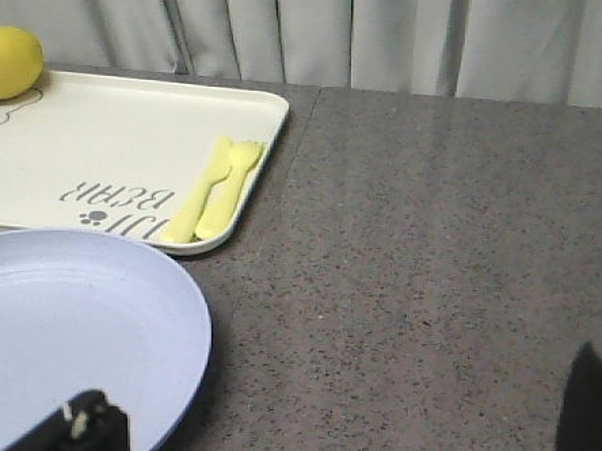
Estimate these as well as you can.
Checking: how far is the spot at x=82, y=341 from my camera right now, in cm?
around 40.3 cm
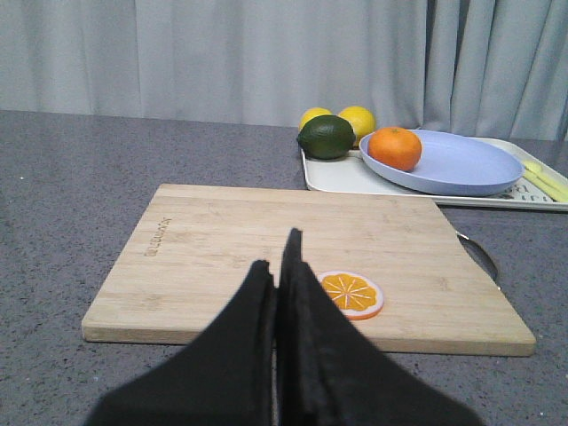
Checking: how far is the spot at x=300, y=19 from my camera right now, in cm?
around 75.0 cm
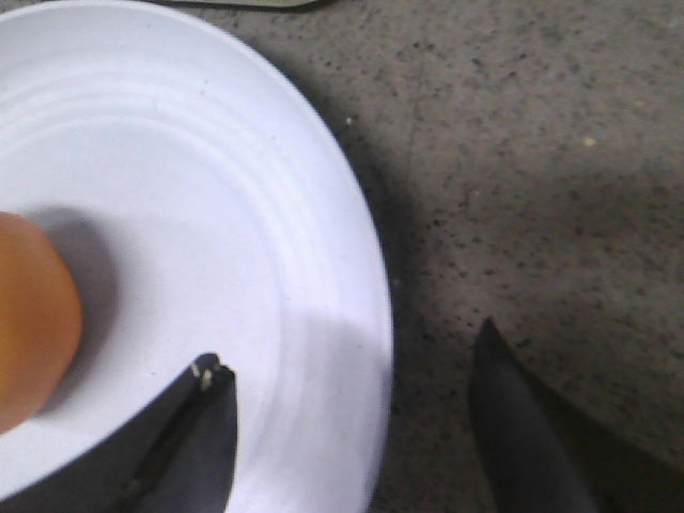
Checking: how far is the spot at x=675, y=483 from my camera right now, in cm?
around 6.5 cm
